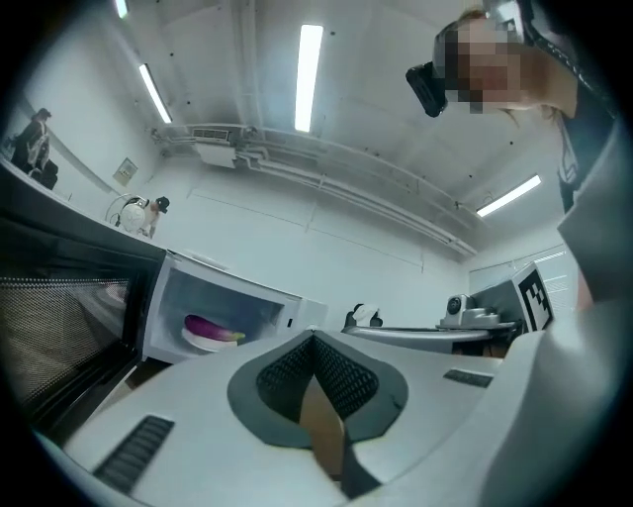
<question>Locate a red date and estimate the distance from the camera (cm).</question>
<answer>Not visible.</answer>
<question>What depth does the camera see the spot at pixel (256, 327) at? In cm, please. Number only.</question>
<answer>44</answer>
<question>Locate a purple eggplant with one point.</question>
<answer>(206, 326)</answer>
